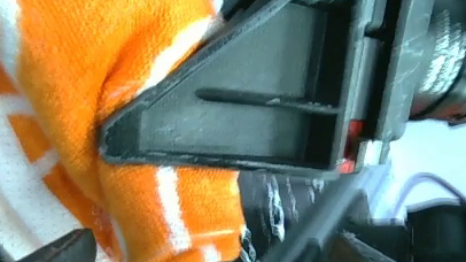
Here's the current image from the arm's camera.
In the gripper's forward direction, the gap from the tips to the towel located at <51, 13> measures 1.4 in.
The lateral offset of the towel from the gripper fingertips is 1.8 in to the left.
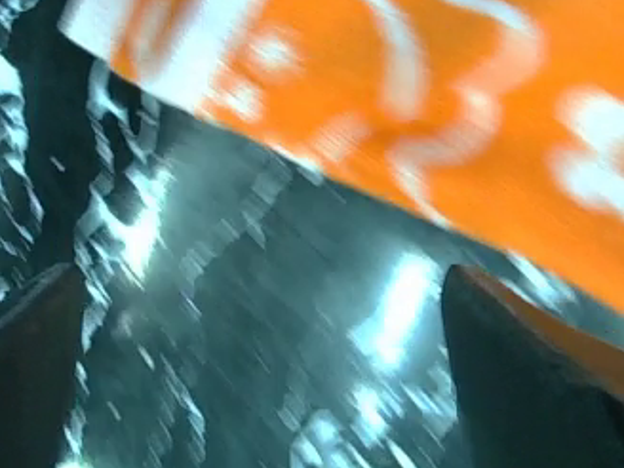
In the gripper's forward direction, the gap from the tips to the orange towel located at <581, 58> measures 3.9 in.
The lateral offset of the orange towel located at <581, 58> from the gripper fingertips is 3.9 in to the right.
